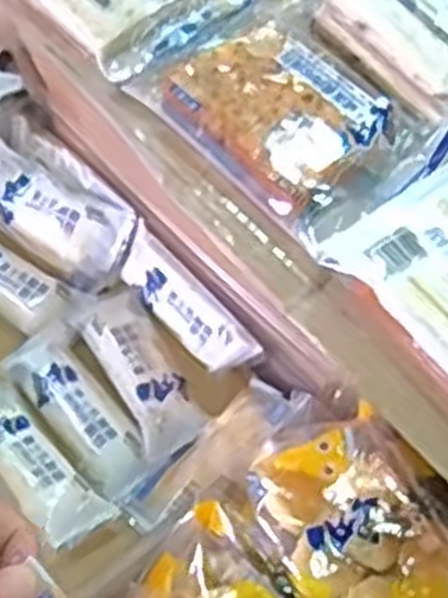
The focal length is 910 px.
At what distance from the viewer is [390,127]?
18.25 inches

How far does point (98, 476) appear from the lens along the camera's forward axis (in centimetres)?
54.9

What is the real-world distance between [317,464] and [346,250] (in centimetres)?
10.9

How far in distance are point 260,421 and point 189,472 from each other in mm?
53

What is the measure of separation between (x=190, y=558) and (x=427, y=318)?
0.18 metres

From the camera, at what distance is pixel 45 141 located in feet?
2.07

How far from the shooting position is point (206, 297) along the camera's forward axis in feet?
1.89

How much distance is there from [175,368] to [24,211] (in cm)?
15.2

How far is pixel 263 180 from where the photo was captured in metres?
0.46

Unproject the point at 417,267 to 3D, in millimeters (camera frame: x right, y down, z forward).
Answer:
(86, -14, 414)

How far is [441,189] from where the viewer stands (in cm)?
44.4

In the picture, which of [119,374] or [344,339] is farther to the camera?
[119,374]

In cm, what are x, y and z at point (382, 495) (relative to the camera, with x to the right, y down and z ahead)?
(7.7, 9.6, 44.8)

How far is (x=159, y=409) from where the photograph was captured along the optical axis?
1.830 feet

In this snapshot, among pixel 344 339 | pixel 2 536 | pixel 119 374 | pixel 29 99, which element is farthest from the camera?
pixel 29 99

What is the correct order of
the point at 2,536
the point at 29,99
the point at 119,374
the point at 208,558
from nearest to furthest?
the point at 2,536 → the point at 208,558 → the point at 119,374 → the point at 29,99

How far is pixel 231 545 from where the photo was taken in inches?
18.60

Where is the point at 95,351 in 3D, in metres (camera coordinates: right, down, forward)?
(-0.084, 0.035, 0.587)

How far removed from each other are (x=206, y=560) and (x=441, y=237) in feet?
0.66

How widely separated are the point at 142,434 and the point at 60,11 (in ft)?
0.84

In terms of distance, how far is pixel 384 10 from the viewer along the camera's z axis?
489 millimetres

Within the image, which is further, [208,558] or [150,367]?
[150,367]

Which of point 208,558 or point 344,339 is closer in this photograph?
point 344,339
